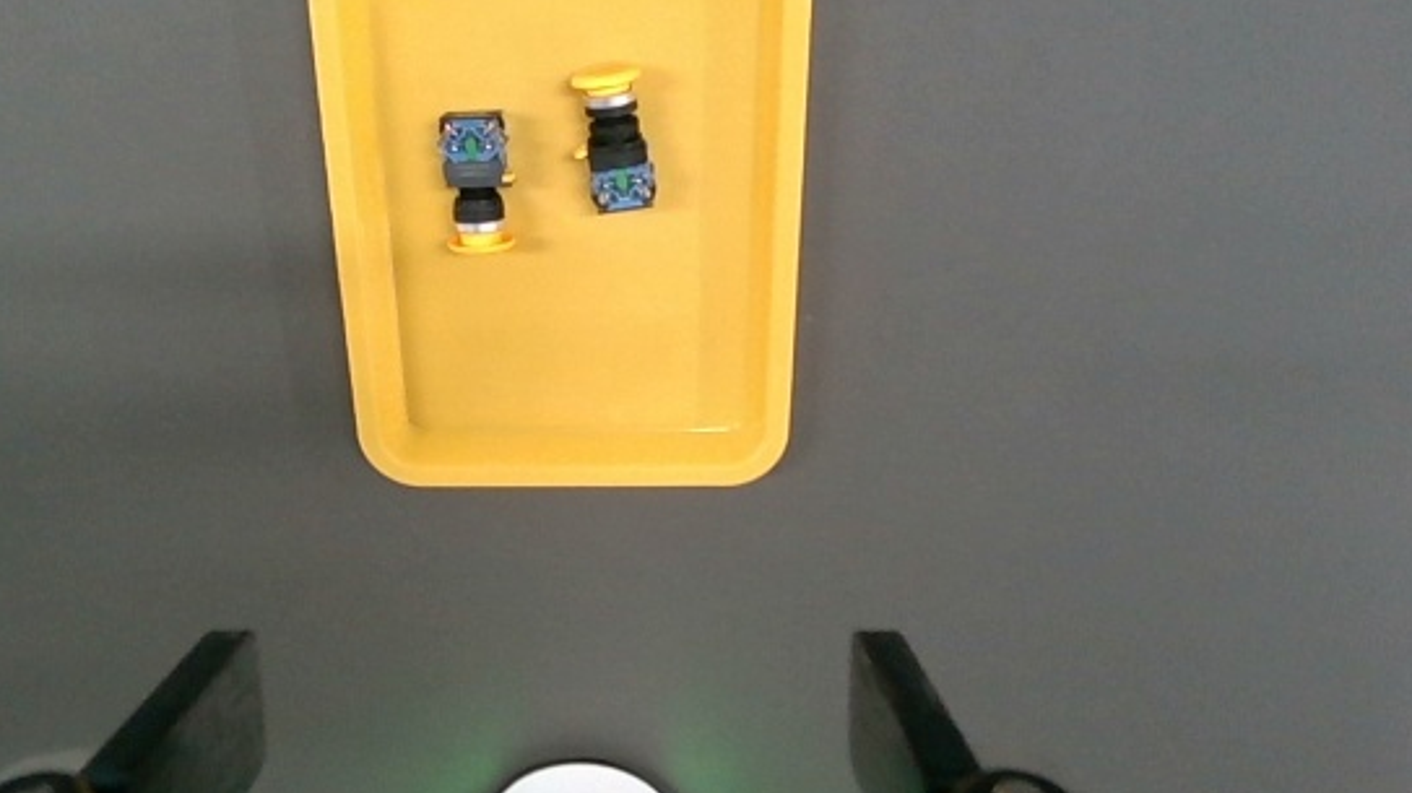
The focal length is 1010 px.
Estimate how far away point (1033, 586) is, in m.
0.688
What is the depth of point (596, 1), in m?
0.557
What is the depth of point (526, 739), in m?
0.746
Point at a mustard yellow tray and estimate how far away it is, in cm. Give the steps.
Location: (614, 349)
Edge pixels: (331, 201), (799, 201)
Size in the image = 799 - 331 = 468 px
Actual size ~ 26.5 cm
Depth = focal length * actual size / size in the image = 1010 * 26.5 / 468 = 57.2 cm
